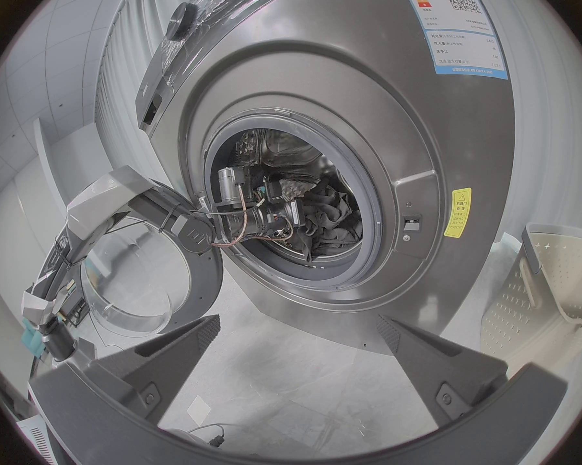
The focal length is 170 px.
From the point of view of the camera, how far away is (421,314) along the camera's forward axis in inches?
8.58

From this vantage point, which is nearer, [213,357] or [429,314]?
[429,314]

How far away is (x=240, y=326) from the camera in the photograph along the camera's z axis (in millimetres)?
647

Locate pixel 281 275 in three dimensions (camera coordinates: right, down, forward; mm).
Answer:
(-22, 96, 373)

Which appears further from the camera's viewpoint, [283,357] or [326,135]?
[283,357]

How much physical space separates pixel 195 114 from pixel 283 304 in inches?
18.86

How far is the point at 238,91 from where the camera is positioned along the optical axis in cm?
15.7

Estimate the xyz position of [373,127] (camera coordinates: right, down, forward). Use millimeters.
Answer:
(72, -92, 124)

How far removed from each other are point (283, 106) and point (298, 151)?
0.34 meters

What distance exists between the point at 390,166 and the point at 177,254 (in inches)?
16.70

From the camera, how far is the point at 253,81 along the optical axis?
14.2cm

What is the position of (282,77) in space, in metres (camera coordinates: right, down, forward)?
(-0.009, -0.152, 0.129)

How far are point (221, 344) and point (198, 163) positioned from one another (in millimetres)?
684

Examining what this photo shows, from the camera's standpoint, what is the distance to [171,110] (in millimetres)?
210

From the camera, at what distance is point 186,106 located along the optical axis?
7.62 inches

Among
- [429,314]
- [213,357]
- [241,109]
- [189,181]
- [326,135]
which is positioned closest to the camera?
[326,135]

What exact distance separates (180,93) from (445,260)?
424 mm

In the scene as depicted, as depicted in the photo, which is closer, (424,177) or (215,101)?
(424,177)

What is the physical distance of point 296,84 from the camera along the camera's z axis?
12.9cm

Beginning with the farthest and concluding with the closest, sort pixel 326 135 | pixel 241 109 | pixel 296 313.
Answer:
pixel 296 313 > pixel 241 109 > pixel 326 135

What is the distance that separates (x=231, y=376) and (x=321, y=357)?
33.0 centimetres

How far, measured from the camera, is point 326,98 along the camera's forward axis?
0.13m

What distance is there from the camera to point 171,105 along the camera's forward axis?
20.2cm
